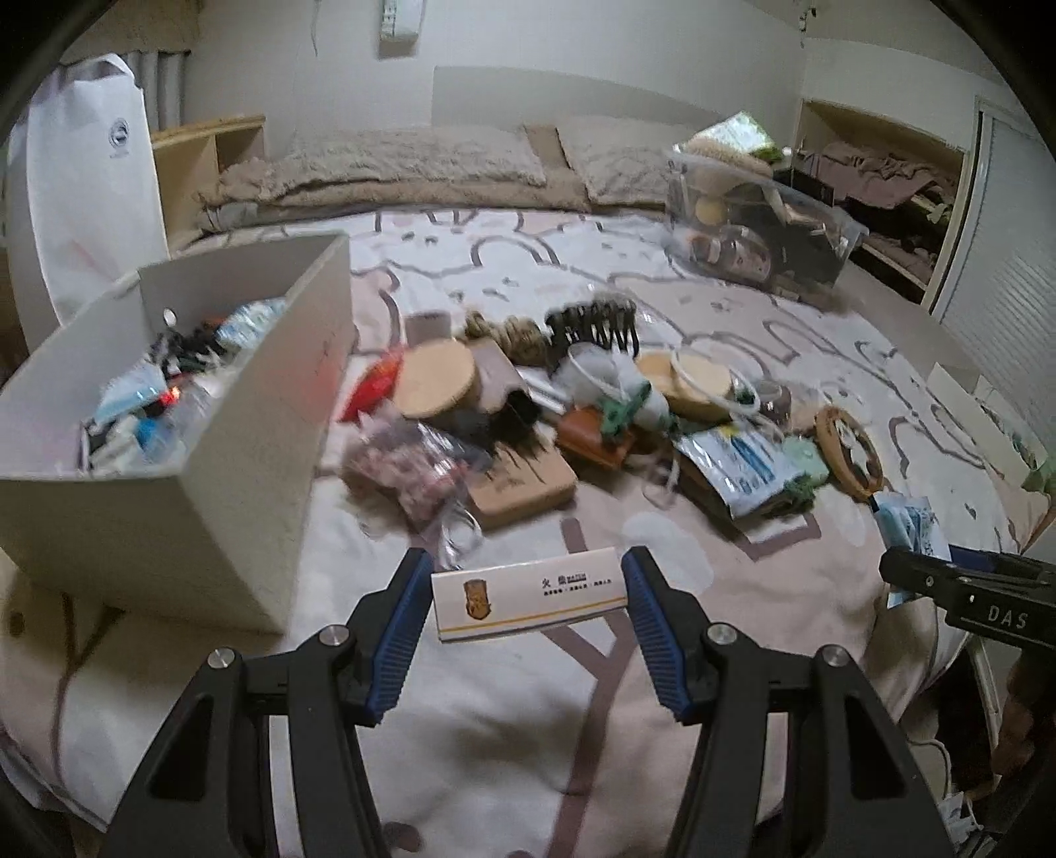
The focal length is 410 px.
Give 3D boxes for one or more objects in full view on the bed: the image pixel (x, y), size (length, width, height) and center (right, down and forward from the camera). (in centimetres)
clear plastic bag: [427, 470]; [7.4, 4.6, 3.1]; [-6.5, 2.4, 22.5] cm

